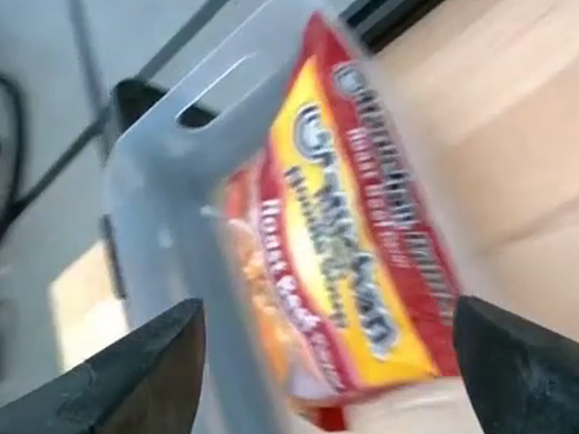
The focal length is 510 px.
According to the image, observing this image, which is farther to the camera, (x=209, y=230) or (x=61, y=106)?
(x=61, y=106)

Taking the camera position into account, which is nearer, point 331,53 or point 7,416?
point 7,416

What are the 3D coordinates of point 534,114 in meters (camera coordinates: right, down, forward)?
(0.103, -0.043, 0.213)

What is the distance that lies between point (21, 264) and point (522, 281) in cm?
234.1

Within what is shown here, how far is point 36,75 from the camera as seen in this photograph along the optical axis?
230.3 cm

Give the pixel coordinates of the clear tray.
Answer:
(175, 186)

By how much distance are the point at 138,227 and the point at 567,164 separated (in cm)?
19.4

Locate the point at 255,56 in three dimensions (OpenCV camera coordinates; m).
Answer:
(-0.015, -0.069, 0.220)

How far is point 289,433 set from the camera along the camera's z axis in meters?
0.261

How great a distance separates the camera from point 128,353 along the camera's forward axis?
7.6 centimetres

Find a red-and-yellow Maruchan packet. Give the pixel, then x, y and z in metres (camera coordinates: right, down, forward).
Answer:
(348,233), at (0.021, 0.006, 0.183)

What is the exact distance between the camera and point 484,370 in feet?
0.302

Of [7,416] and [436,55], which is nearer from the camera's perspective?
[7,416]

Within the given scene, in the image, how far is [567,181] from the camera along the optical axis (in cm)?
20.2

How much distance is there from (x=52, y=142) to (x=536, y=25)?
7.330 ft

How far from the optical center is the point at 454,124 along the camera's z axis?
233mm

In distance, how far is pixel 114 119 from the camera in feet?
1.041

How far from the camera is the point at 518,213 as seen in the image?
21.1 centimetres
